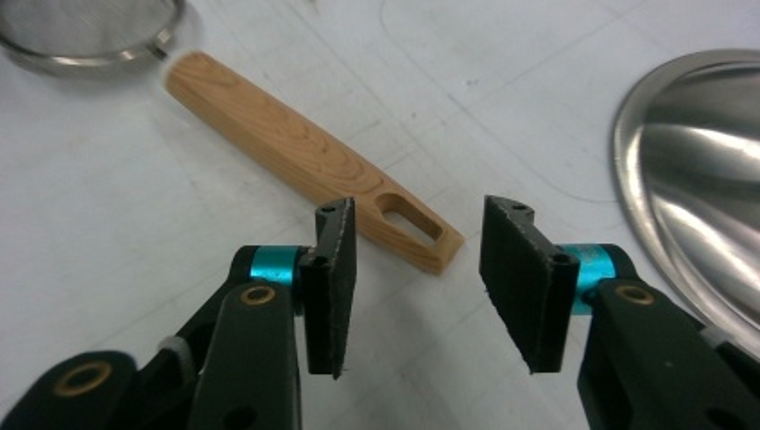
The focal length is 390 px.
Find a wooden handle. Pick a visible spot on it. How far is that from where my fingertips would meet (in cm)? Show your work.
Where the fingertips would meet: pixel (410, 237), depth ≈ 11.2 cm
Wooden handle: pixel (307, 156), depth ≈ 12.8 cm
Forward = object depth - fingertip depth = 12.8 - 11.2 = 1.6 cm
Right of the fingertips ≈ -3.2 cm
Down from the fingertips ≈ -2.6 cm
Distance = √(forward² + right² + down²) = √(1.6² + (-3.2)² + (-2.6)²) = 4.4 cm
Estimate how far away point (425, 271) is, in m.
0.129
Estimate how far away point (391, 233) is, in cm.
12.1
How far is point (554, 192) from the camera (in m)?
0.143
